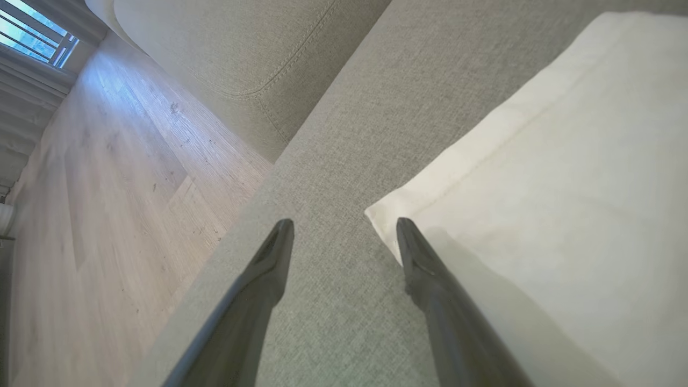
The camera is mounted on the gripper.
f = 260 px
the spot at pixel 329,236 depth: 146 millimeters
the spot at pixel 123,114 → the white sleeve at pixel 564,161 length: 1886 millimeters
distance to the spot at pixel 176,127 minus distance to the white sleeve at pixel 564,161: 966 millimeters
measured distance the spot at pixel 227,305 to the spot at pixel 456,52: 164 millimeters
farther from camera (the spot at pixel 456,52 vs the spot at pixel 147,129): the spot at pixel 147,129
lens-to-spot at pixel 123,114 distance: 1390 millimeters
